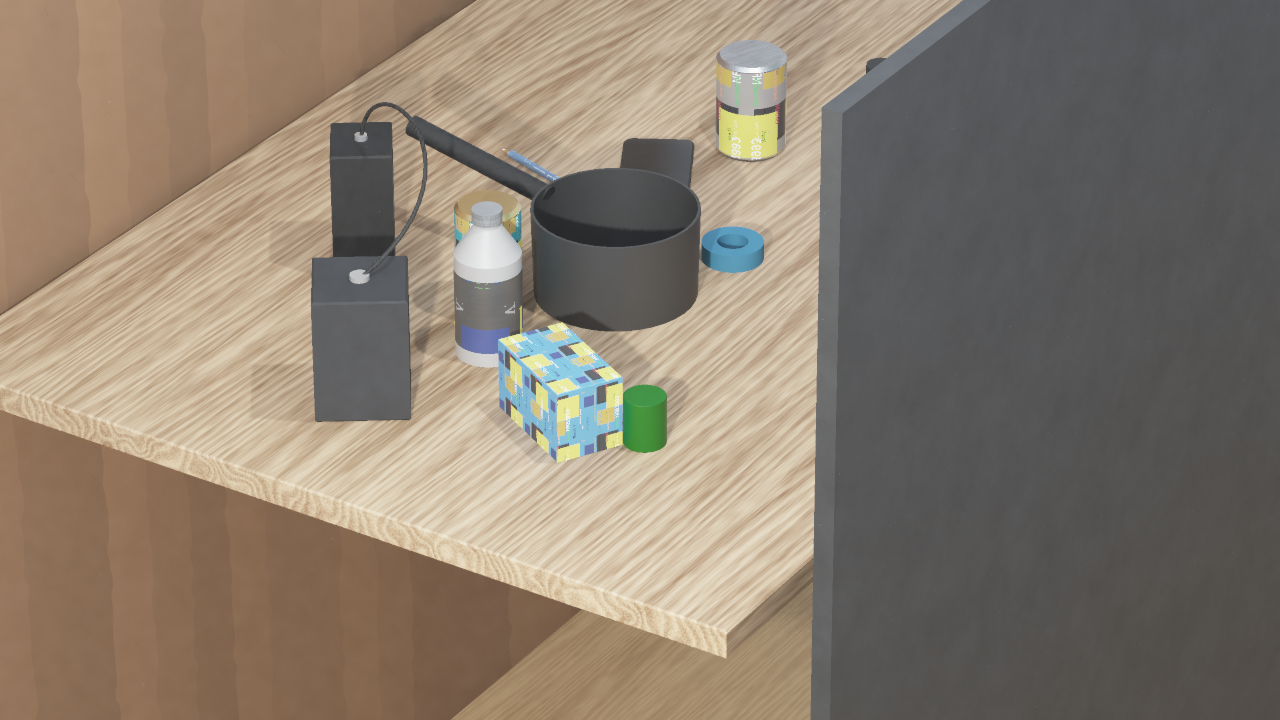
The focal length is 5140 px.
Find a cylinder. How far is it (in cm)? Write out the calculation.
Location: (644, 418)
Endpoints: (645, 385), (645, 452)
Size in pixels = 452 - 385 = 67 px
Real size: about 6.4 cm
Distance = focal length * real size / size in pixels = 5140 * 6.4 / 67 = 491.0 cm
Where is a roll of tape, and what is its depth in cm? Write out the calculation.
Location: (732, 249)
Endpoints: (701, 249), (763, 249)
Size in pixels = 763 - 701 = 62 px
Real size: about 6.3 cm
Distance = focal length * real size / size in pixels = 5140 * 6.3 / 62 = 522.3 cm
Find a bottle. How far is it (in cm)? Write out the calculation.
Location: (486, 287)
Endpoints: (486, 201), (490, 366)
Size in pixels = sqrt((490 - 486)^2 + (366 - 201)^2) = 165 px
Real size: about 16.6 cm
Distance = focal length * real size / size in pixels = 5140 * 16.6 / 165 = 517.1 cm
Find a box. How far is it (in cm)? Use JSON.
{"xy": [560, 392], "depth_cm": 482.6}
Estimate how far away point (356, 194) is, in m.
5.121
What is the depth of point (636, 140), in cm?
541.8
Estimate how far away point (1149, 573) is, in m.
5.125
